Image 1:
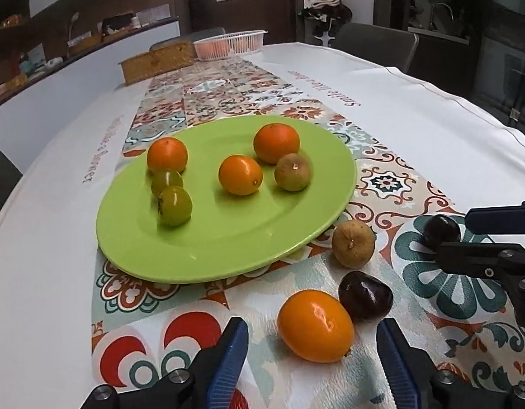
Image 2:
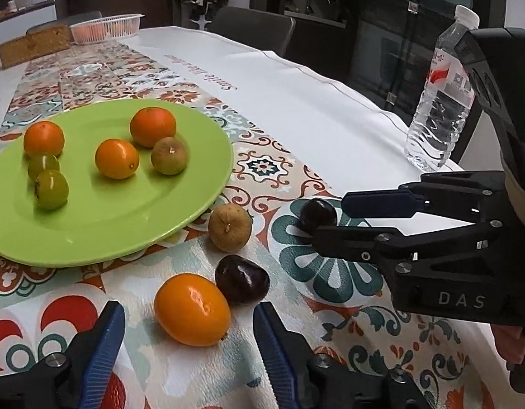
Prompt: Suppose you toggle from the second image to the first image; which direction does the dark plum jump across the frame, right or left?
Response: right

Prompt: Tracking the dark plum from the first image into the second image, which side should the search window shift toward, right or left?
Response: left

